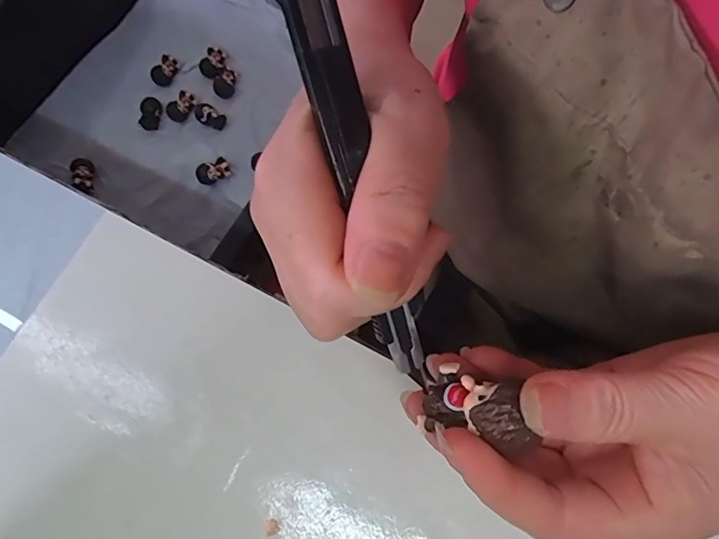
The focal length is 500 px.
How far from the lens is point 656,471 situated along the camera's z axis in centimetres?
15.7

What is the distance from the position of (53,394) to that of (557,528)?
8.75 inches

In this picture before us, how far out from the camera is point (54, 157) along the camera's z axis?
62.4 cm

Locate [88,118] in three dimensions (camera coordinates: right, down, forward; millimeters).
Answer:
(-339, -190, 648)

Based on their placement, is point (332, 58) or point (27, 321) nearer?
point (332, 58)

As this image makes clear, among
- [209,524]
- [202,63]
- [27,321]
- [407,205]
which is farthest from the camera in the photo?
[202,63]

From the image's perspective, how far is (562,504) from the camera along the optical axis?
0.155m

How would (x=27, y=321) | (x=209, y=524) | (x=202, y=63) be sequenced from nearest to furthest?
(x=209, y=524)
(x=27, y=321)
(x=202, y=63)

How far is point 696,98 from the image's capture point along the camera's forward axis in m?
0.154

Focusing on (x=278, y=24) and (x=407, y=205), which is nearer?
(x=407, y=205)

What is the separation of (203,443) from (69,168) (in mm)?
525

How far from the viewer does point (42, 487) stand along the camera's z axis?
228 millimetres

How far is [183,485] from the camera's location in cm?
22.5

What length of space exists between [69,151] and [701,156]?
0.673m

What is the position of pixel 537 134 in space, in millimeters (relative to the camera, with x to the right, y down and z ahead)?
(73, -55, 203)

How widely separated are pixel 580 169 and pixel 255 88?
51.1 cm

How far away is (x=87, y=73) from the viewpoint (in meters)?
0.651

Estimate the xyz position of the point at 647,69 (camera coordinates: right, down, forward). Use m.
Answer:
(0.100, -0.070, 0.172)

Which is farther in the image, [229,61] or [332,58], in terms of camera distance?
[229,61]

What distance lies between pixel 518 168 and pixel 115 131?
0.592m

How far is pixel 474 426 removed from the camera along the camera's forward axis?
0.512 ft

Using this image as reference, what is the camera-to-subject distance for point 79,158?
2.053 ft
